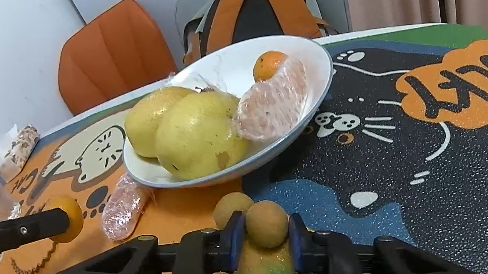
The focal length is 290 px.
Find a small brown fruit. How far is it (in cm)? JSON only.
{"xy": [265, 218], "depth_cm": 14.2}
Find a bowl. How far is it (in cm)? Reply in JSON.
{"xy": [226, 68], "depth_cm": 32.1}
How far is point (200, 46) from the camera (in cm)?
63.7
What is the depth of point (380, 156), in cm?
19.1
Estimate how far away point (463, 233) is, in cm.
13.1
